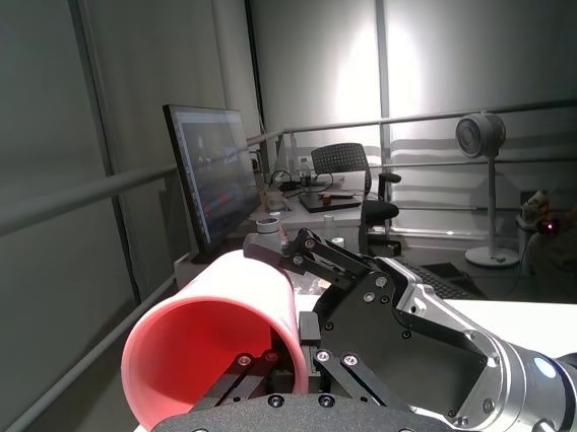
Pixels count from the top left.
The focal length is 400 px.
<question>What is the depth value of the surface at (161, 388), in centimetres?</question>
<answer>Along the camera's viewing axis, the surface at (161, 388) is 16.7 centimetres out.</answer>
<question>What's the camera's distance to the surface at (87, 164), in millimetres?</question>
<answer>Seen from the camera, the surface at (87, 164) lies at a depth of 1109 millimetres.</answer>
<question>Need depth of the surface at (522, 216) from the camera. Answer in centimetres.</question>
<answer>The distance from the camera to the surface at (522, 216) is 242.6 centimetres.</answer>
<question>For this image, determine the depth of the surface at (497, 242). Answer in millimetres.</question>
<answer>The surface at (497, 242) appears at a camera distance of 2912 millimetres.</answer>
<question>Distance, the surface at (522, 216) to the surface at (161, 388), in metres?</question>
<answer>From the surface at (522, 216) to the surface at (161, 388) it is 2.689 metres.</answer>
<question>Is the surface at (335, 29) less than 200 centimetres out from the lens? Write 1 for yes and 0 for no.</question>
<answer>0</answer>
